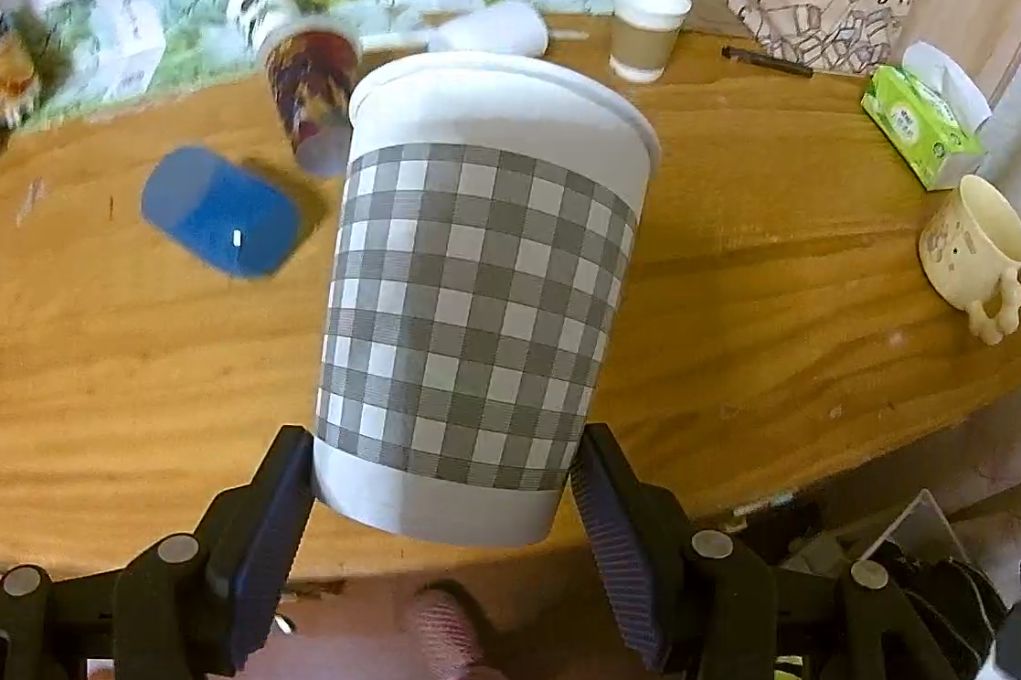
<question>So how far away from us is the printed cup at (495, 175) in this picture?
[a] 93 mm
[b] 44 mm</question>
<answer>[a] 93 mm</answer>
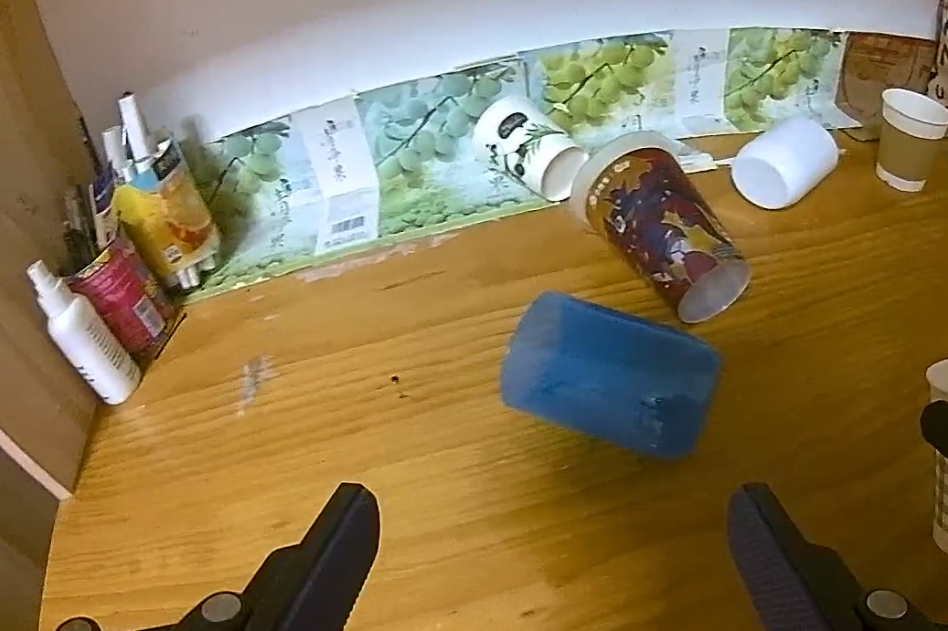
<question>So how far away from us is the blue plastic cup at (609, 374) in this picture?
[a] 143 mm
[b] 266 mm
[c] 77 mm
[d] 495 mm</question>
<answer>[b] 266 mm</answer>
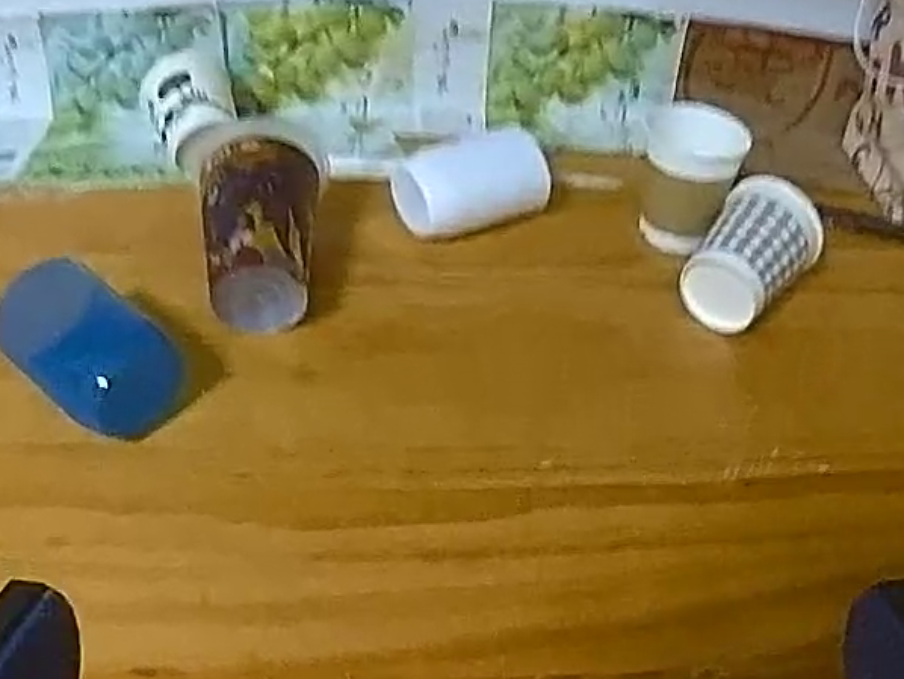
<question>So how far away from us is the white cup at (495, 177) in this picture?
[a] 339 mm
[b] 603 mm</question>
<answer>[b] 603 mm</answer>
